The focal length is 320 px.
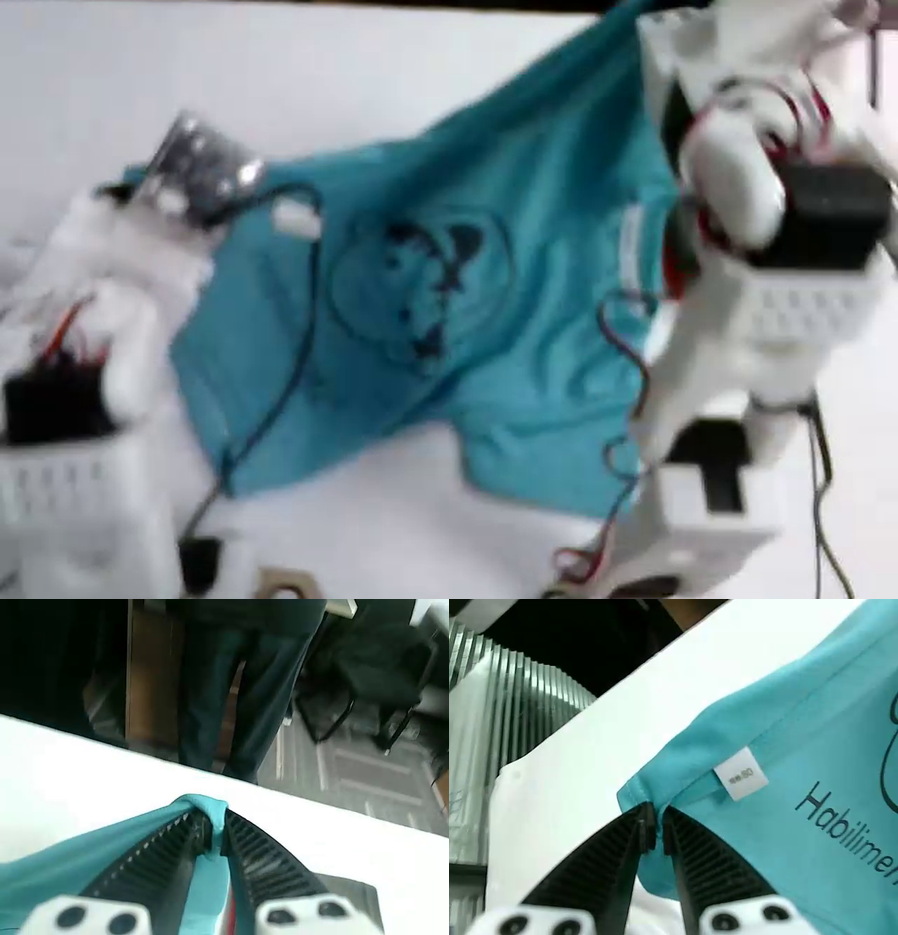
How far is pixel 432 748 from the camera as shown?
195.0 centimetres

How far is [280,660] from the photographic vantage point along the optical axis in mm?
864

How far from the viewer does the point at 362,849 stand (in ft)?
1.58

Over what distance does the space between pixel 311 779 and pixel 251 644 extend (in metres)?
0.84

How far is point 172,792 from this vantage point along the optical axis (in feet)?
1.54

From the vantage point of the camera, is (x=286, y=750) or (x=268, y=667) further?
(x=286, y=750)

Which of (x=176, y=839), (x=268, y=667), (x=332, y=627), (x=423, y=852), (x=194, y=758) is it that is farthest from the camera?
(x=332, y=627)

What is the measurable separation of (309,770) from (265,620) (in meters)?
0.92

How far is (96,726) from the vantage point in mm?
1455

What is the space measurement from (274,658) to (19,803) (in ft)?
2.25

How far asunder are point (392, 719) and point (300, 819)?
1.66m

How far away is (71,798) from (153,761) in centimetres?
12.9

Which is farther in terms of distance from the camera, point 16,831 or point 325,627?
point 325,627

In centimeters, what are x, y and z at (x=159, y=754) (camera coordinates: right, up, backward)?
(-33.0, 6.0, -143.0)

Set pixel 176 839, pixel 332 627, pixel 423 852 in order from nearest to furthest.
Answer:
pixel 176 839
pixel 423 852
pixel 332 627

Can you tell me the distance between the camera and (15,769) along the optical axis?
0.44 m

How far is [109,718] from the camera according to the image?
4.942 ft

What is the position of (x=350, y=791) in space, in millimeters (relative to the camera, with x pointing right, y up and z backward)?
(575, -116, -1537)

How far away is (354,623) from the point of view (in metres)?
1.61

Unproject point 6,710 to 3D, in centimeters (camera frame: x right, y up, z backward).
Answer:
(-71.8, 18.1, -100.9)

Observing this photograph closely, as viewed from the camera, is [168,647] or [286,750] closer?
[168,647]

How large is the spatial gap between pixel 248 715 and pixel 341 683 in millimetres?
975

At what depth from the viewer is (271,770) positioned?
1.50 m
